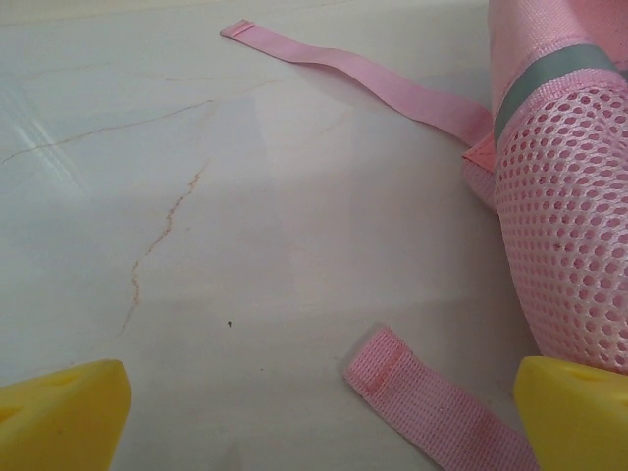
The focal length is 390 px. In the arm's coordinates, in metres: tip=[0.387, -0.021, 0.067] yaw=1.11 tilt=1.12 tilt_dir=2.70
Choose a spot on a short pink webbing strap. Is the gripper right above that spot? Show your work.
Short pink webbing strap: pixel (426, 407)
Spot straight below the gripper: (328, 428)
Gap right in the image ≈ 0.035 m
Gap up in the image ≈ 0.006 m
Image right, in the arm's axes = (cos(yaw), sin(yaw)) = (cos(1.11), sin(1.11)) = (0.445, 0.896)
Image up, in the arm's axes = (-sin(yaw), cos(yaw)) = (-0.896, 0.445)
Move = gap right * image right + gap up * image up = 0.035 * (0.445, 0.896) + 0.006 * (-0.896, 0.445) = (0.010, 0.034) m
New position = tip + move = (0.387, -0.021) + (0.010, 0.034) = (0.397, 0.013) m
Length of the move = sqrt(0.010^2 + 0.034^2) = 0.035 m
Lined up (within 0.02 m)? 0.035 >= 0.02, so no
